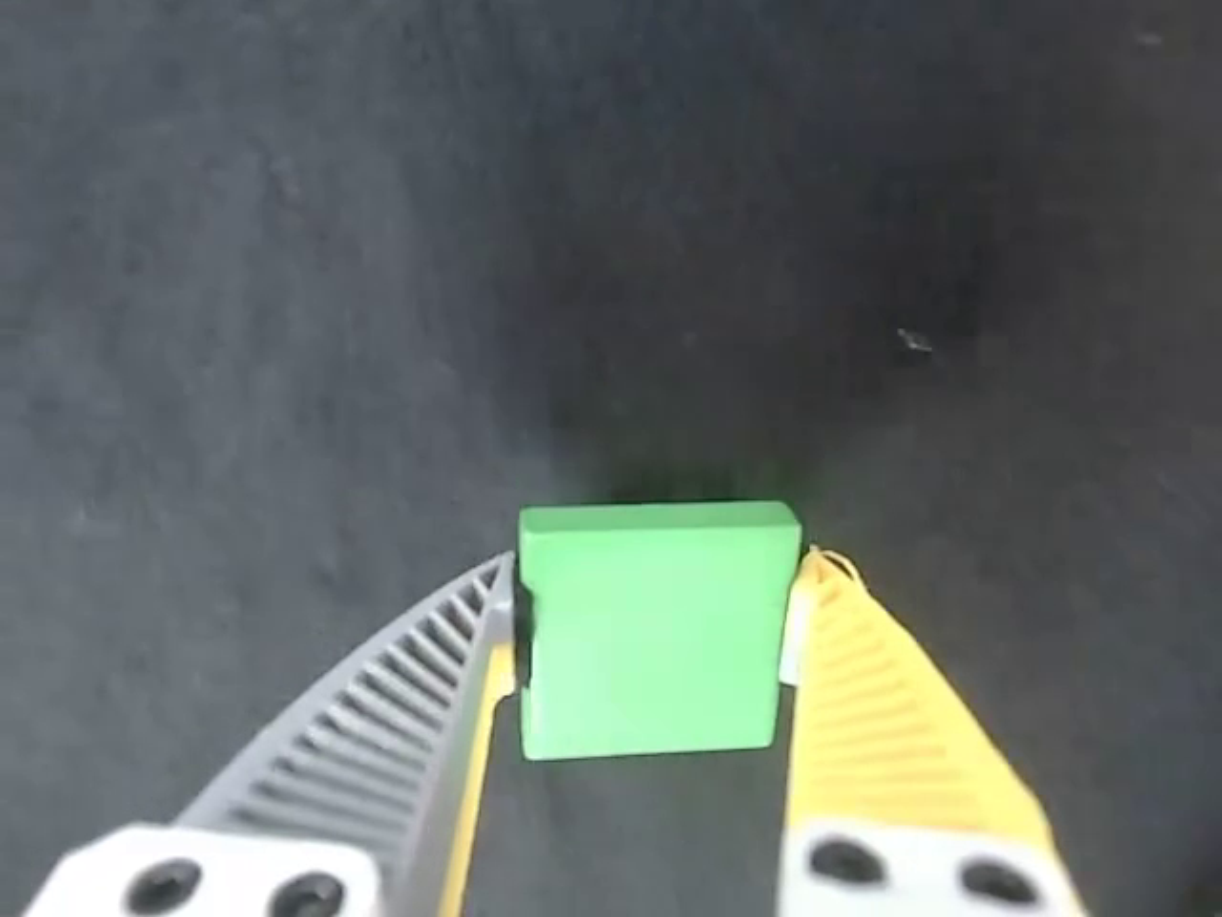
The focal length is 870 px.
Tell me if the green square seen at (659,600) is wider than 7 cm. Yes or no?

no

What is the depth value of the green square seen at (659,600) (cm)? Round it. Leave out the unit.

12

